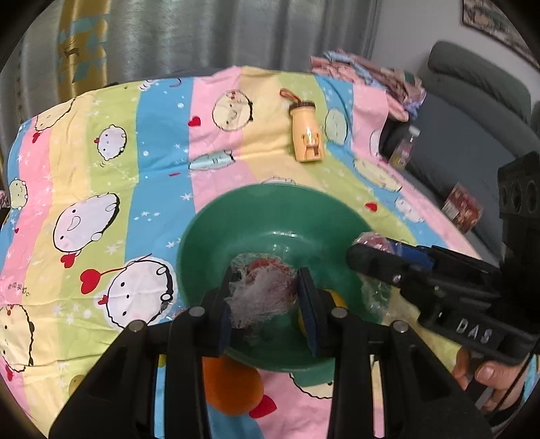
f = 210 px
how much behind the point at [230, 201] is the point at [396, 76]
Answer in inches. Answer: 9.5 inches
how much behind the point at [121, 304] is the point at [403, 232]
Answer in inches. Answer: 5.8 inches
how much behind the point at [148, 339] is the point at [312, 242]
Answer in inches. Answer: 8.7 inches
